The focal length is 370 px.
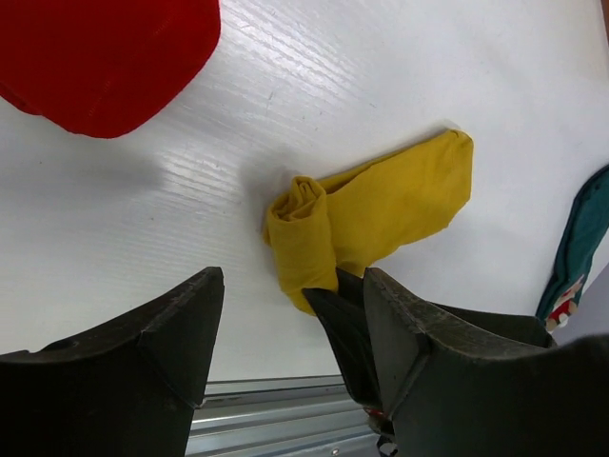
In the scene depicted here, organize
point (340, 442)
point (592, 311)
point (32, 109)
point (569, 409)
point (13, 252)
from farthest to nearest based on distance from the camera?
point (592, 311) → point (340, 442) → point (13, 252) → point (32, 109) → point (569, 409)

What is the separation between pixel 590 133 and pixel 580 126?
1.04 inches

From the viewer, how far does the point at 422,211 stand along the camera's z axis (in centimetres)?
26.9

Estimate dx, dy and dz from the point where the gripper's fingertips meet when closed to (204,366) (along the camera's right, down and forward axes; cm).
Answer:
(-2.9, 2.9, -2.4)

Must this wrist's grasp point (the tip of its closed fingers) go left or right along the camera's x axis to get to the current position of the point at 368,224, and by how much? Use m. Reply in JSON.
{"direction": "right", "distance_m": 0.046}

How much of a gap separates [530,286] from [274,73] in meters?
0.451

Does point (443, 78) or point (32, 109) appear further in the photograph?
point (443, 78)

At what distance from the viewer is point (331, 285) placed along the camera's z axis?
217 millimetres

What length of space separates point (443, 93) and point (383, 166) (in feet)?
0.213

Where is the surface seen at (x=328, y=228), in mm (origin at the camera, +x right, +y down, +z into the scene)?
(12, -3, 202)

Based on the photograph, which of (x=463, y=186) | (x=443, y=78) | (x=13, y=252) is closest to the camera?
(x=13, y=252)

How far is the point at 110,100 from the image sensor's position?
5.49 inches

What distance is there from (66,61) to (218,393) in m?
0.230

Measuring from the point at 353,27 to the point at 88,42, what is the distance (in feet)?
0.391

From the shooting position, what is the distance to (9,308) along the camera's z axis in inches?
6.63

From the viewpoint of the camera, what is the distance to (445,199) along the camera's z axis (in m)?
0.273

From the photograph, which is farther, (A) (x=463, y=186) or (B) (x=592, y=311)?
(B) (x=592, y=311)

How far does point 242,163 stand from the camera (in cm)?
19.1

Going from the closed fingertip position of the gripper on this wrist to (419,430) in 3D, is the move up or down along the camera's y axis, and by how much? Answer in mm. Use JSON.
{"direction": "down", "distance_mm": 28}

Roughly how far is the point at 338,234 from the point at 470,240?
173 millimetres

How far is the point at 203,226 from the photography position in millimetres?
197

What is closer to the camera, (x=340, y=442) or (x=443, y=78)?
(x=443, y=78)

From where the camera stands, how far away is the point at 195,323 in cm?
11.6

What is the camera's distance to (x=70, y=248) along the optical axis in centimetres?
16.9

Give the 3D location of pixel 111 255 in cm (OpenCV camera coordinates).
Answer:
(-9.5, 1.1, 18.0)

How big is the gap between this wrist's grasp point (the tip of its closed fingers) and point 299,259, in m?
0.051

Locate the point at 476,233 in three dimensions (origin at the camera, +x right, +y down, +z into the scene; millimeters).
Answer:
(156, 0, 342)
